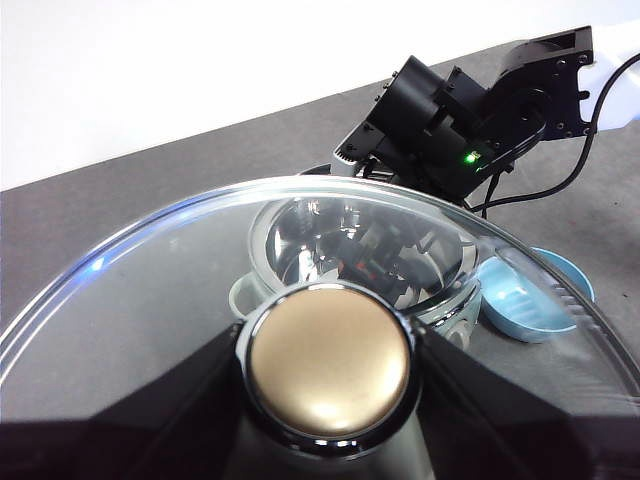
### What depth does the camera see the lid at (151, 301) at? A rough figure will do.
0.19 metres

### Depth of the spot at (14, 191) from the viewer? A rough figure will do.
0.76 metres

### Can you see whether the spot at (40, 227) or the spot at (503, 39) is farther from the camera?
The spot at (503, 39)

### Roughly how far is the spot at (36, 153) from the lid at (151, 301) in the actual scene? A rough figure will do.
0.71 metres

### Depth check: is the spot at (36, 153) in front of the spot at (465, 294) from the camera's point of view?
No

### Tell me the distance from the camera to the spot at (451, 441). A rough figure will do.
0.09 metres

